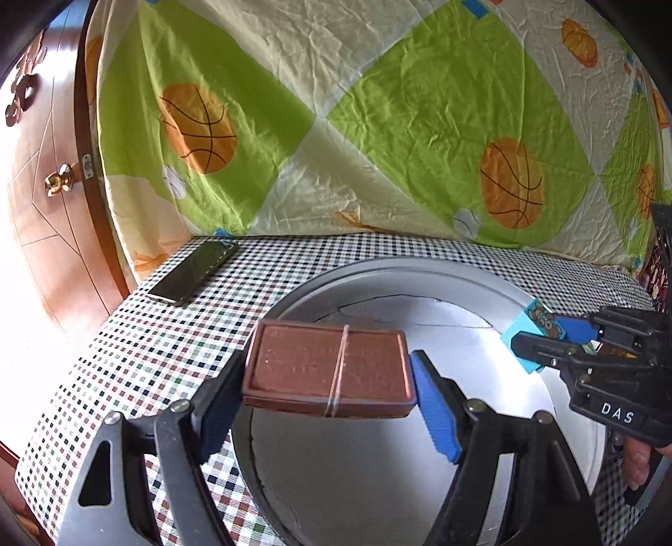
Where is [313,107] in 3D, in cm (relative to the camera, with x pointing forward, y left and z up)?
(29.8, 2.2, 25.4)

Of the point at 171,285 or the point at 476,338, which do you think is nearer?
the point at 476,338

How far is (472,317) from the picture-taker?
9.49 inches

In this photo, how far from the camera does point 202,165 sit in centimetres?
32.7

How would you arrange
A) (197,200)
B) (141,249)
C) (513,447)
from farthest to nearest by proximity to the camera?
(141,249)
(197,200)
(513,447)

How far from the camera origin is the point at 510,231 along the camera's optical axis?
37.5 cm

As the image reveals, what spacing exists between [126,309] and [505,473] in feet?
1.463

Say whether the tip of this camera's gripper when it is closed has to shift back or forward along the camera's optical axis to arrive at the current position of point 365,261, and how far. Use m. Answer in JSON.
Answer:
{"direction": "forward", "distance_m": 0.105}

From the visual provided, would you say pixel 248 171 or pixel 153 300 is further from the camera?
pixel 248 171

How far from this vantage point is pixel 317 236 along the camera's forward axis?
43.0 cm

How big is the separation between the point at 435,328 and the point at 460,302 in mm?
41

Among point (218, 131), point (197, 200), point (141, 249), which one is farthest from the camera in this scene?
point (141, 249)

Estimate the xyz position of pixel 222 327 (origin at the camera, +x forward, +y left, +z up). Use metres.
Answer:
(0.252, 0.111, -0.042)

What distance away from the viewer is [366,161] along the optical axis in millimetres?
347

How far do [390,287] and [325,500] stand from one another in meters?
0.199

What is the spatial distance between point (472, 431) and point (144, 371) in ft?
0.869

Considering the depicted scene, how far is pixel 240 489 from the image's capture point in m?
0.123

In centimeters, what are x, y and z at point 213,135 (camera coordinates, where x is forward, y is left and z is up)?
(31.0, 17.3, 22.9)

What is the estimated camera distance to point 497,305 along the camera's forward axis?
0.218m

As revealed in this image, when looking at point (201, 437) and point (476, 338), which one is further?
point (476, 338)

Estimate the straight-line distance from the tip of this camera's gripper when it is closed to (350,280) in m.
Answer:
0.118

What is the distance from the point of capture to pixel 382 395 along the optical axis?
0.094m

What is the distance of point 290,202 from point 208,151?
15.8cm

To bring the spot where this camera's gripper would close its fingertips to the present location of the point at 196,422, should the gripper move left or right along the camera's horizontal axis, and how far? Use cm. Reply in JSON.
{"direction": "left", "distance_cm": 4.1}

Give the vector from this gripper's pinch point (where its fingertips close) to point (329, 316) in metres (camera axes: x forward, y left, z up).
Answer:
(0.113, -0.001, 0.007)

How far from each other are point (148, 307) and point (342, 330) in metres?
0.288

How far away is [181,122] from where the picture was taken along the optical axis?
285 millimetres
